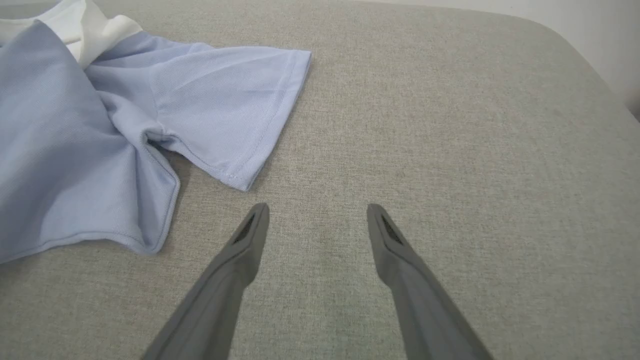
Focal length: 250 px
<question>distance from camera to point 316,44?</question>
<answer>~25.4 cm</answer>
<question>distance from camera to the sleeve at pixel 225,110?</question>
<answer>~19.5 cm</answer>
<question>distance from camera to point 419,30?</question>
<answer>~28.4 cm</answer>
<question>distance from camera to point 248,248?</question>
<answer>~8.0 cm</answer>
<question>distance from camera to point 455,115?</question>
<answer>~20.6 cm</answer>
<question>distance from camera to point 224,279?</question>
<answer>~6.9 cm</answer>
